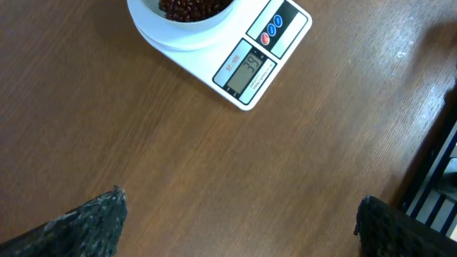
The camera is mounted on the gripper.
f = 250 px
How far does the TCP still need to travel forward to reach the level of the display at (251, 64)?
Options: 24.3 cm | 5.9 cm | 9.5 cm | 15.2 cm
24.3 cm
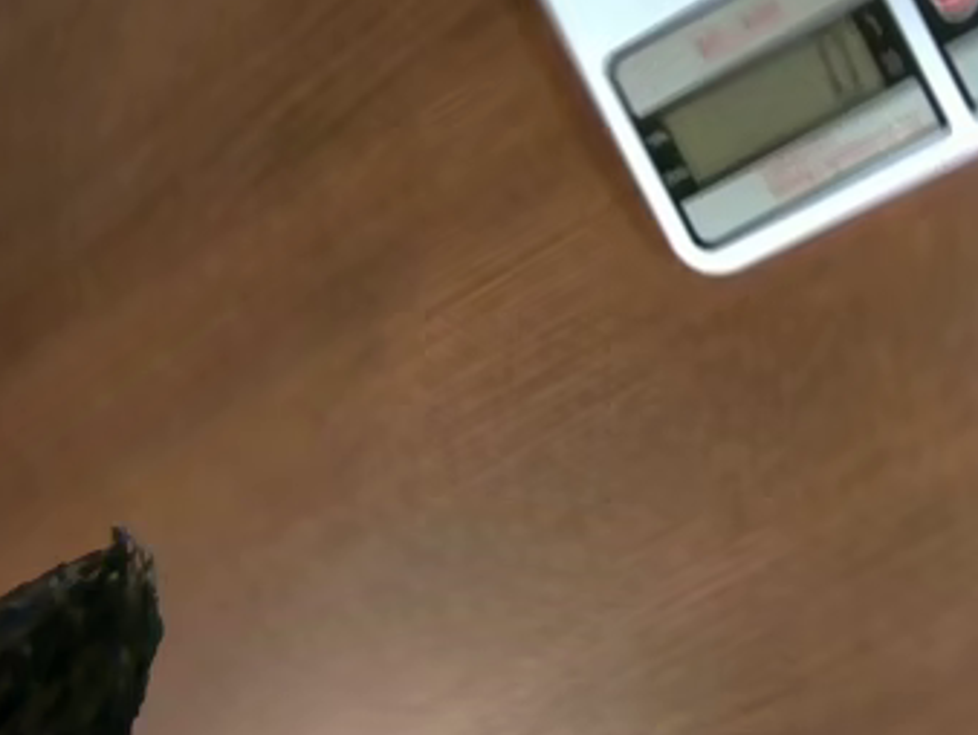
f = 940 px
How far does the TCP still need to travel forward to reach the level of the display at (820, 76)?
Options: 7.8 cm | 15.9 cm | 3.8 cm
15.9 cm
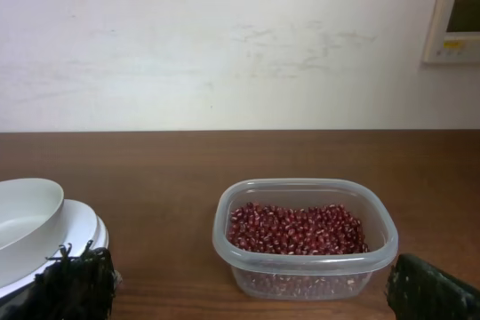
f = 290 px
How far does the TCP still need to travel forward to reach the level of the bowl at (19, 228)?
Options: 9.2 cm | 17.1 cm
17.1 cm
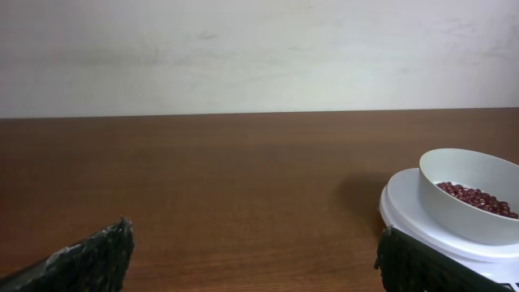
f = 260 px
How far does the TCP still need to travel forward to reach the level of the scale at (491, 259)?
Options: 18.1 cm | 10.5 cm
10.5 cm
